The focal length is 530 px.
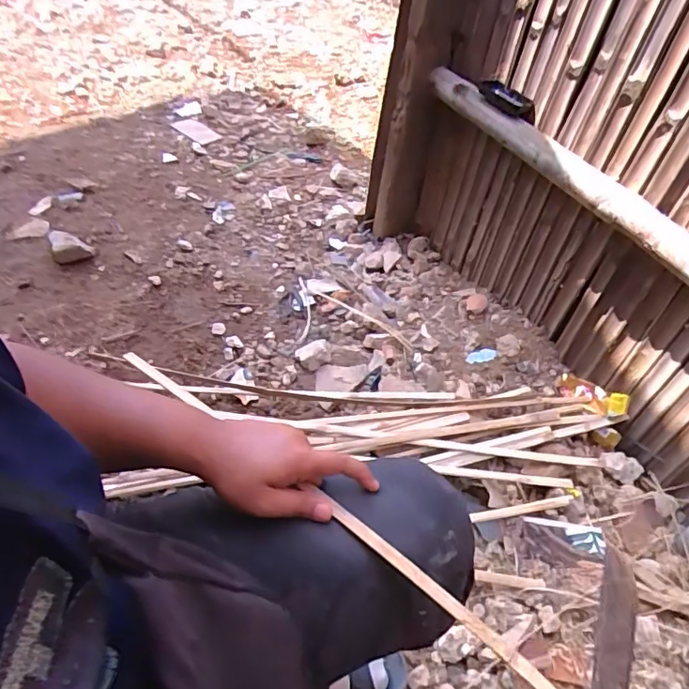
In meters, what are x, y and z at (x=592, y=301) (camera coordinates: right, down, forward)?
(0.462, -0.079, 0.980)

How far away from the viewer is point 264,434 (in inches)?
18.51

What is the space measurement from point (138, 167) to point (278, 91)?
0.688 m

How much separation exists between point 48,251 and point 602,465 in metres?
1.291

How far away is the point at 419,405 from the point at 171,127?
1347 millimetres

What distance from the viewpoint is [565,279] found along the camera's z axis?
1.018m

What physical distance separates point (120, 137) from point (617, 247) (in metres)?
1.518

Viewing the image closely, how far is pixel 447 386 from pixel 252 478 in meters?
0.651

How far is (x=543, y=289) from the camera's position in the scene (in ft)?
3.505

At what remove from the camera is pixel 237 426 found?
470 millimetres

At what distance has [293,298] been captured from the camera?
1.237 metres

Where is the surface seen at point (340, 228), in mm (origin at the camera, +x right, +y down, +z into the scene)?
(-11, -314, 1427)

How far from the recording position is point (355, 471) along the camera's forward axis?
47.8 cm

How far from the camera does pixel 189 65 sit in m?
2.128

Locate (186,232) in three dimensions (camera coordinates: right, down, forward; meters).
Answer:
(-0.417, -0.296, 1.390)

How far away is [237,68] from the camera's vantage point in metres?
2.157

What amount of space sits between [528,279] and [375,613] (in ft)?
2.728

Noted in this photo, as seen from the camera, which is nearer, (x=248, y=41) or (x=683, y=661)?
(x=683, y=661)

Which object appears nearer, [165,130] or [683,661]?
[683,661]

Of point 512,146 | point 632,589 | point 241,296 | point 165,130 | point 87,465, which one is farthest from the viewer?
point 165,130

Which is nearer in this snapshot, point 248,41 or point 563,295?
point 563,295

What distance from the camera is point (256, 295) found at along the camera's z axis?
1249 millimetres

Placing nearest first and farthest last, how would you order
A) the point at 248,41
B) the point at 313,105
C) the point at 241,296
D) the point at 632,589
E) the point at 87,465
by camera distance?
the point at 87,465 → the point at 632,589 → the point at 241,296 → the point at 313,105 → the point at 248,41
